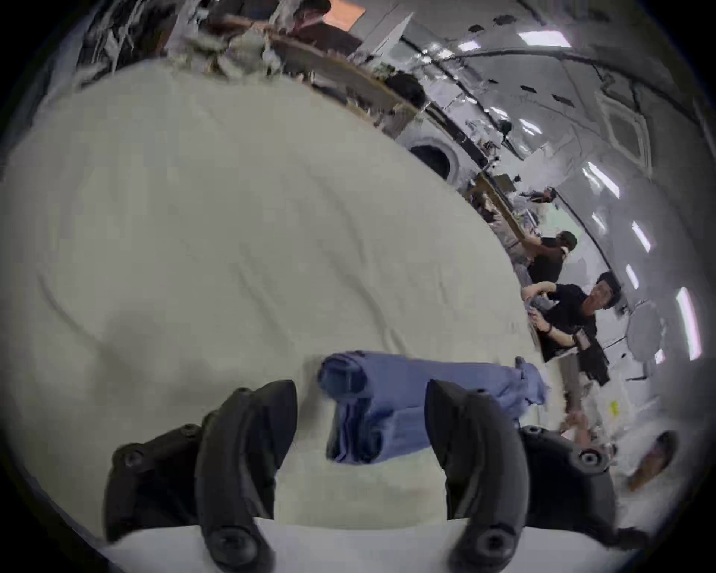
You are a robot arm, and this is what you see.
* **the surface at (x=342, y=201) to the surface at (x=503, y=250) straight line:** 125.5 centimetres.
* **Euclidean distance the surface at (x=190, y=190) to the surface at (x=266, y=169):** 9.8 centimetres.
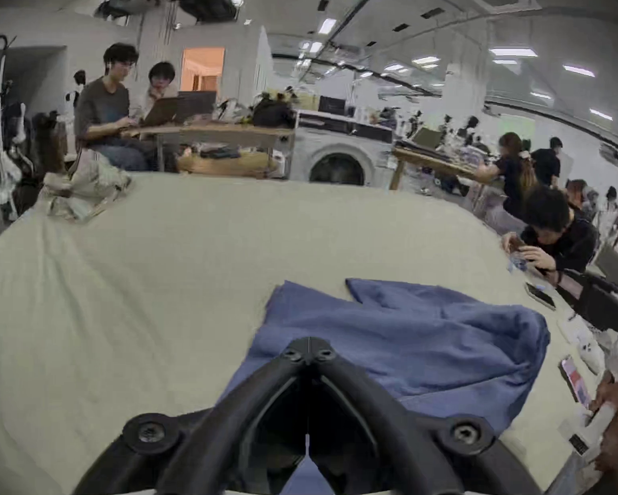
* **the surface at (x=409, y=56) to the surface at (x=251, y=261) straight line:** 905.8 centimetres.
* **Euclidean distance the surface at (x=284, y=218) to the surface at (x=158, y=148):** 122.3 centimetres.
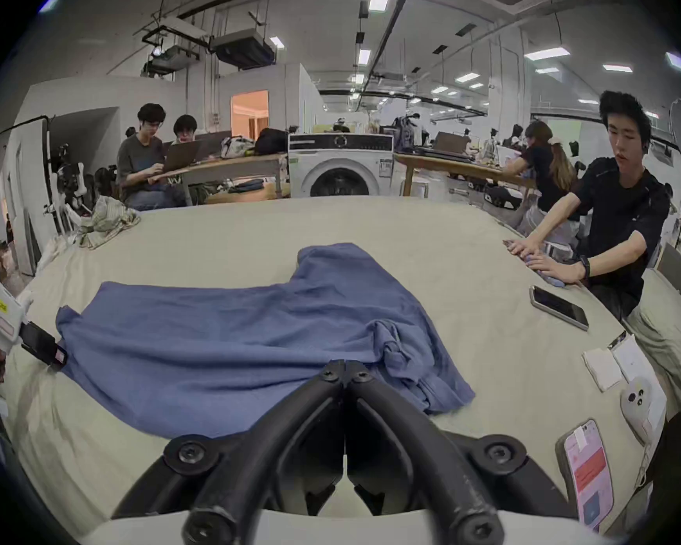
* **the surface at (x=362, y=188) to the surface at (x=197, y=113) straight line:** 570.1 centimetres.
* **Euclidean distance the surface at (x=455, y=338) to the surface at (x=529, y=246):** 46.6 centimetres.
